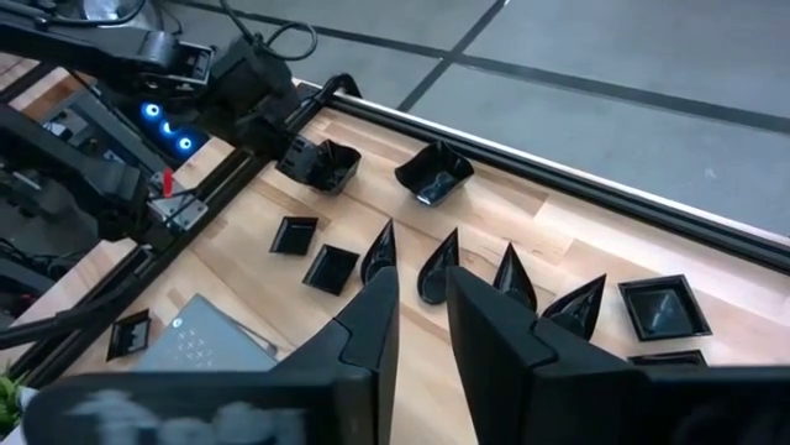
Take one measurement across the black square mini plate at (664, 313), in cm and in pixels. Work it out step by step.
True size ≈ 5.9 cm
Opposite edges: (660, 277), (669, 337)
Apparent size = √((669 − 660)² + (337 − 277)²) = 61 px
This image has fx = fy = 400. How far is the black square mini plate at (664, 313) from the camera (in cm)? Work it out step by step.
Distance = focal length × true size / apparent size = 400 × 5.9 / 61 = 38.7 cm
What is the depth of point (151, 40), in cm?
42.1
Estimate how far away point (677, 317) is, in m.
0.384
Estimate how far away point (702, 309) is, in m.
0.390
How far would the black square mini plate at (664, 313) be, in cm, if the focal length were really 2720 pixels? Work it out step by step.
Distance = focal length × true size / apparent size = 2720 × 5.9 / 61 = 263.1 cm
